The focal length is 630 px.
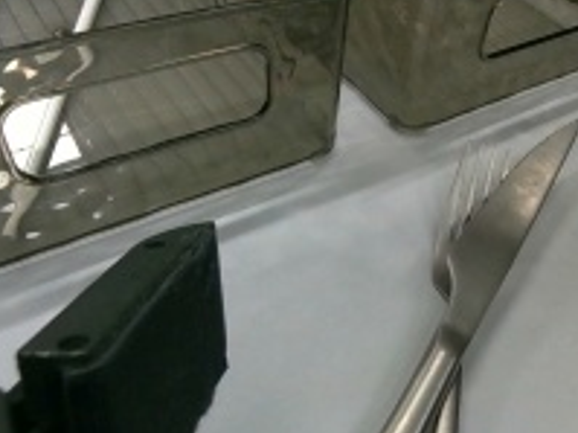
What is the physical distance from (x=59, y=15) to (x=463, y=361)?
10.17 inches

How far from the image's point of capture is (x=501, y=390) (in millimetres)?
192

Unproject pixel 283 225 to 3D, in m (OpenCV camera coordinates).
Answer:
(-0.001, 0.003, 0.241)

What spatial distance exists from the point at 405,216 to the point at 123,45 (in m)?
0.118

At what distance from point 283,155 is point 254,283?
0.057 m

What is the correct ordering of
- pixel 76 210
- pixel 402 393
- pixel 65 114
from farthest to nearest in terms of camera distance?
pixel 65 114
pixel 76 210
pixel 402 393

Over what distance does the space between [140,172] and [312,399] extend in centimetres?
9.6

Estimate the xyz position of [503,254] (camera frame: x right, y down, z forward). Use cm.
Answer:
(7.5, 1.3, 21.0)

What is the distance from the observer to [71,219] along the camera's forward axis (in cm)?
22.5

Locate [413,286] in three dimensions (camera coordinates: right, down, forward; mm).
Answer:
(45, 25, 222)

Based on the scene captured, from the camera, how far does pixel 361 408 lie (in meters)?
0.190

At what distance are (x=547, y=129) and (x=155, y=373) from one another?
0.839 feet

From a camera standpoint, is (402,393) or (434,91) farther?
(434,91)

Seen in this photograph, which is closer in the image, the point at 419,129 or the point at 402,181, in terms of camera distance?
the point at 402,181

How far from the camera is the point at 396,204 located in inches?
9.82

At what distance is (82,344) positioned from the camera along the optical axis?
7.1 cm

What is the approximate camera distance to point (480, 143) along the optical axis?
0.277 meters

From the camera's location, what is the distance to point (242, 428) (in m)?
0.186

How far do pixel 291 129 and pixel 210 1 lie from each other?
5.16 inches

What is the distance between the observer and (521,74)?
29.1cm

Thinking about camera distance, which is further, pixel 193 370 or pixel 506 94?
pixel 506 94

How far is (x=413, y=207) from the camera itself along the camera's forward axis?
24.9 centimetres

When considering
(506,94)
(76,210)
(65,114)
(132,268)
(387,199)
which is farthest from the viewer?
(506,94)
